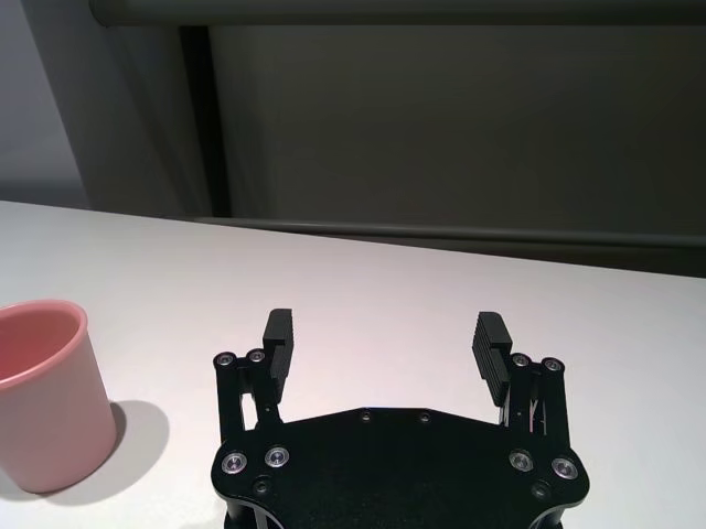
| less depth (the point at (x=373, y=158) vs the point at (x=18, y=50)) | the point at (x=18, y=50) |
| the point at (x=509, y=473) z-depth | 0.099 m |
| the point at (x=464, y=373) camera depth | 0.300 m |
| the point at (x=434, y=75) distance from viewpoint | 0.797 m |
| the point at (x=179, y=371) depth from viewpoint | 0.302 m |
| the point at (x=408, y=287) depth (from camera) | 0.395 m |
